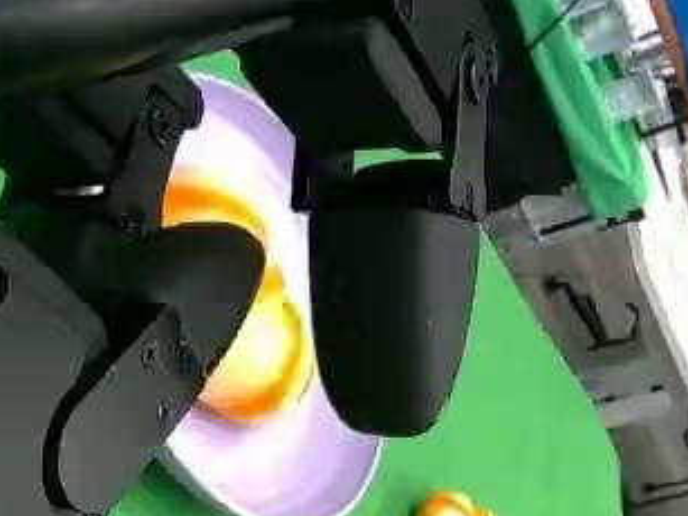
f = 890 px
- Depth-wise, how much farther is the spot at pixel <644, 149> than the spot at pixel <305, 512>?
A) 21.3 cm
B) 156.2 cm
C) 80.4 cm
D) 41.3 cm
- C
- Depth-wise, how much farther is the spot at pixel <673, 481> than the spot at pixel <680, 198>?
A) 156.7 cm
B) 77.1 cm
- A
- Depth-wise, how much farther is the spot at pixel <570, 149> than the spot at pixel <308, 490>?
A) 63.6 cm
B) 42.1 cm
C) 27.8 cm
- A
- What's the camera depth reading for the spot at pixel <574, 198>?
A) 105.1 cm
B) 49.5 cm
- A
